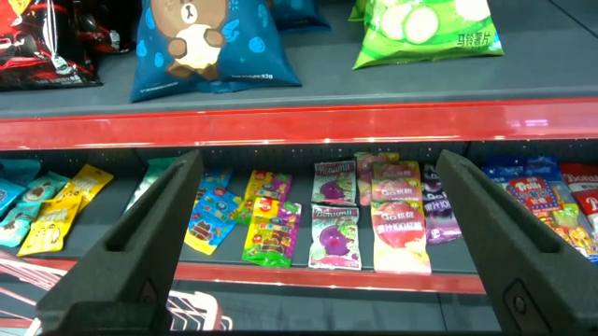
Operator: camera to pixel (21, 122) distance pls
Robot: 15.7 inches.
Operator: how far apart pixel (205, 45) and pixel (558, 22)
Robot: 17.6 inches.
Operator: If I'm looking through this camera, how far away is pixel (77, 172)?
Robot: 40.7 inches.
Operator: Work out how far pixel (291, 87) is from pixel (21, 122).
Robot: 14.0 inches.
Operator: Let me know the depth of pixel (464, 52).
Robot: 14.2 inches.
Operator: how far is it pixel (464, 52) to pixel (77, 172)
Robot: 45.9 inches.
Operator: Pixel (558, 22) and pixel (205, 45): which is further from the camera?
Robot: Pixel (558, 22).
Operator: Estimate the distance between the camera and pixel (291, 87).
Robot: 14.1 inches.
